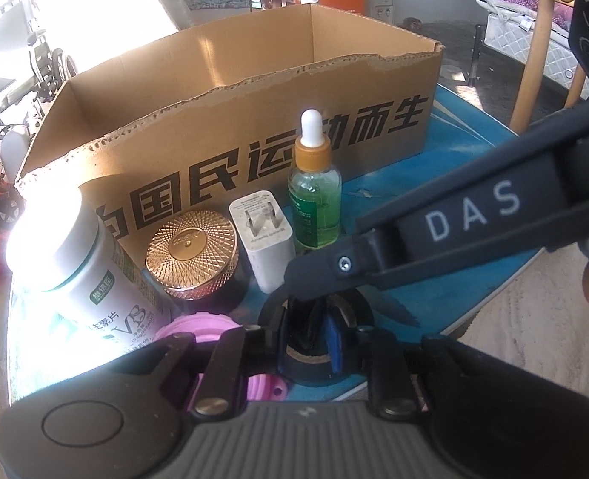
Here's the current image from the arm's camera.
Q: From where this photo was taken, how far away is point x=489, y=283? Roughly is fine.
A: 8 inches.
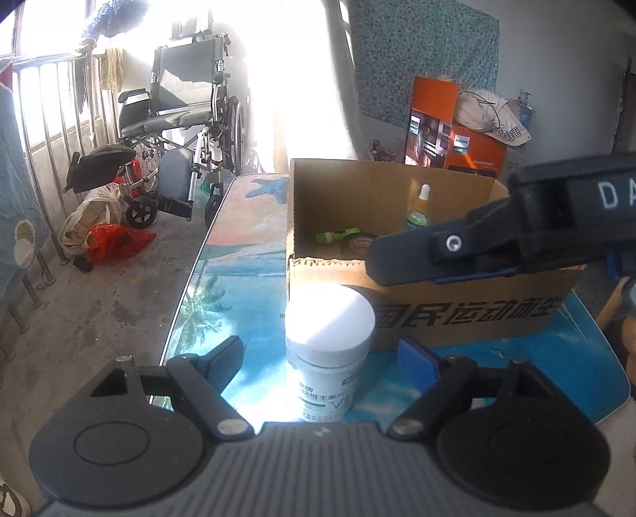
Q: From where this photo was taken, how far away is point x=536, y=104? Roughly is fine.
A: 70 inches.
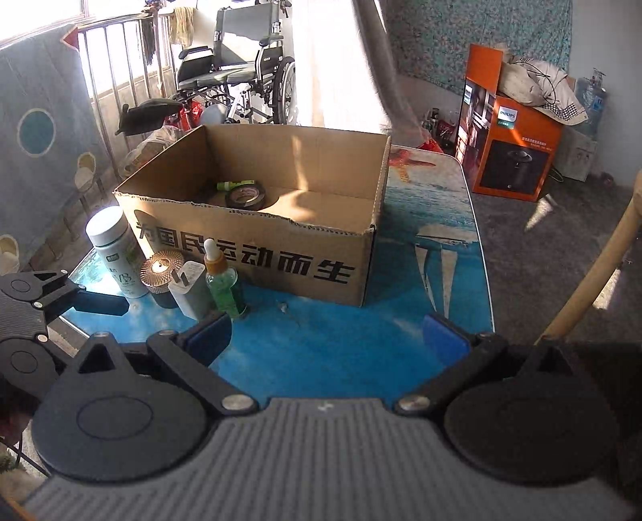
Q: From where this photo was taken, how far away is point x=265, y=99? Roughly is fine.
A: 56 inches.
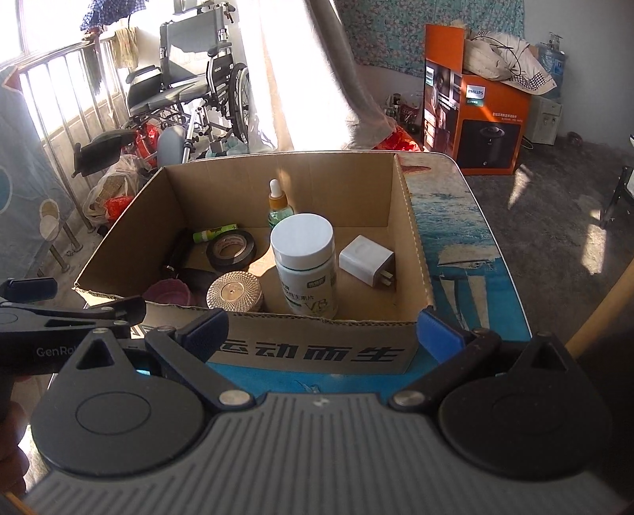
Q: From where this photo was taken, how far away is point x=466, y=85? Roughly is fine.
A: 42 inches.
